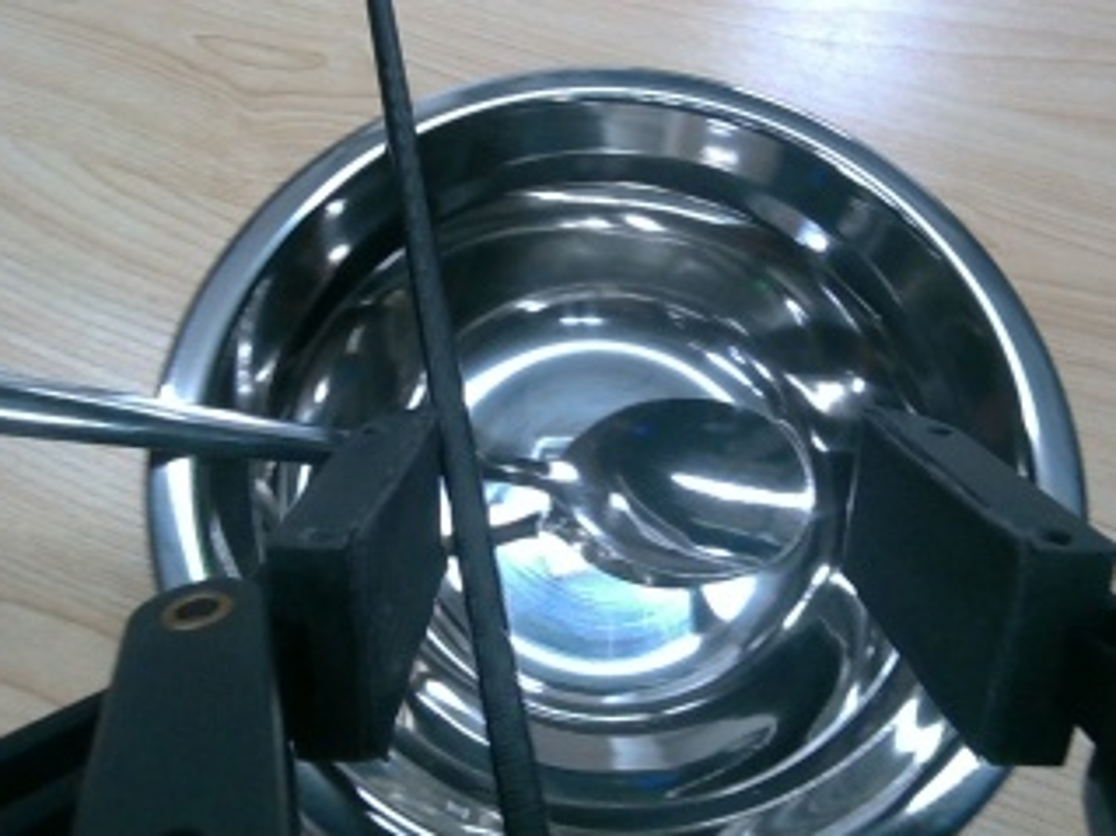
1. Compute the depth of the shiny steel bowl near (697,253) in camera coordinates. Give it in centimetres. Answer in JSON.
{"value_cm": 15.5}
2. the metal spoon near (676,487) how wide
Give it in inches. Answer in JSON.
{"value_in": 1.4}
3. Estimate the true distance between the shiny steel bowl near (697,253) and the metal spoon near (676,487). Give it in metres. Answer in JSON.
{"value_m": 0.048}
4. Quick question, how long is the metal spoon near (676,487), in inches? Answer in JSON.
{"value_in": 2.1}
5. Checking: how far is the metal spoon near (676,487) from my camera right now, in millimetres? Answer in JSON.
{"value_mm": 146}
